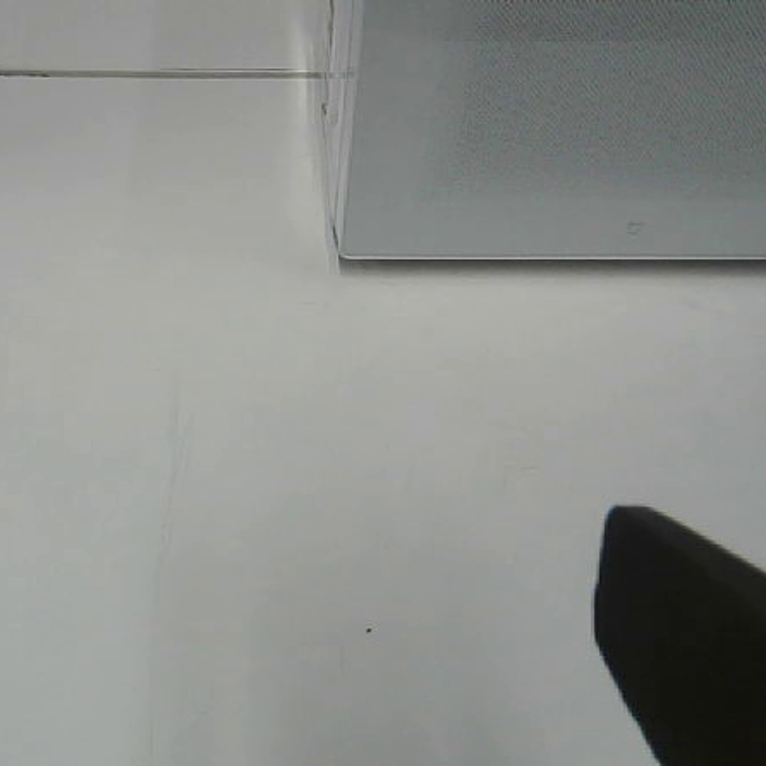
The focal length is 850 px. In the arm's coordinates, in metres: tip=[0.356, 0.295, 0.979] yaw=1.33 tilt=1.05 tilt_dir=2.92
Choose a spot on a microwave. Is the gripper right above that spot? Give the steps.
Microwave: pixel (497, 127)
Spot straight below the gripper: below the image
Gap right in the image ≈ 0.118 m
Gap up in the image ≈ 0.329 m
Image right, in the arm's axes = (cos(yaw), sin(yaw)) = (cos(1.33), sin(1.33)) = (0.238, 0.971)
Image up, in the arm's axes = (-sin(yaw), cos(yaw)) = (-0.971, 0.238)
Move = gap right · image right + gap up · image up = 0.118 · (0.238, 0.971) + 0.329 · (-0.971, 0.238) = (-0.291, 0.193) m
Target = tip + move = (0.356, 0.295) + (-0.291, 0.193) = (0.065, 0.488) m
Length of the move = √((-0.291)² + 0.193²) = 0.349 m
Lined up (within 0.02 m)? 0.349 ≥ 0.02, so no
